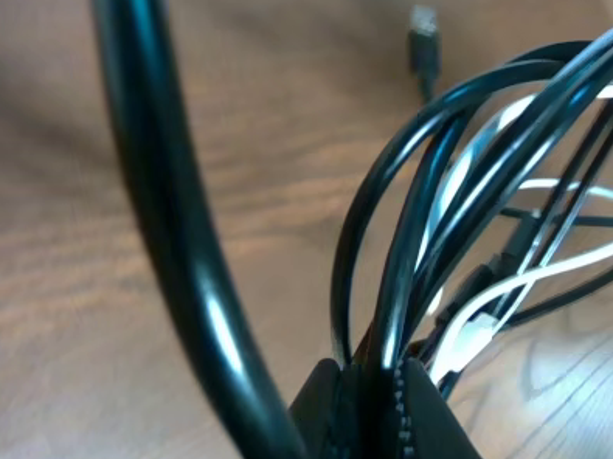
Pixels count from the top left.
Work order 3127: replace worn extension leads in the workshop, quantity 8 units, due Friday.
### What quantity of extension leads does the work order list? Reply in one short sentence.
The work order lists 8 units.

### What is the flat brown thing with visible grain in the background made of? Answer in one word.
Wood

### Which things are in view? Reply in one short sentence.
Black and white cables, some connectors, a wooden surface and a dark gripper are in view.

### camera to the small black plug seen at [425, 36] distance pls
478 mm.

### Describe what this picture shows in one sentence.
A dark gripper is at a bundle of black and white cables above a blurry brown wooden surface, with a thick black cable close to the camera.

